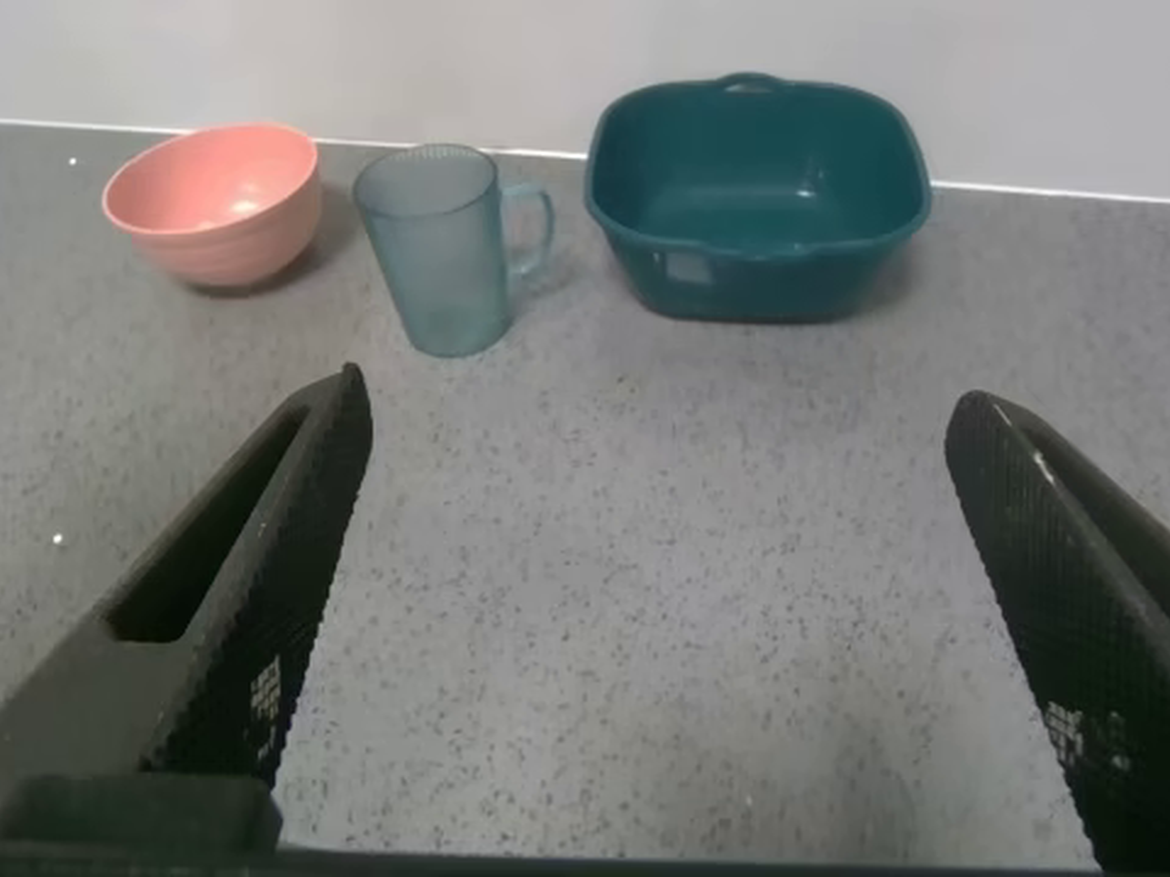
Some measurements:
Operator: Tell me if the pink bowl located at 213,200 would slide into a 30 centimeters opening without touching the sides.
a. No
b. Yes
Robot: b
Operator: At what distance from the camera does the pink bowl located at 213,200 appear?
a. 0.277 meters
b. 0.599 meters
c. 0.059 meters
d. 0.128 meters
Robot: b
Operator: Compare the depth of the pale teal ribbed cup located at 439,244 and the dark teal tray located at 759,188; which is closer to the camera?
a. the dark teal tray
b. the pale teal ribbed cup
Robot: b
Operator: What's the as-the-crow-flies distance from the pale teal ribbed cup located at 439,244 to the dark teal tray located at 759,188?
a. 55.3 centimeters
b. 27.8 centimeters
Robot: b
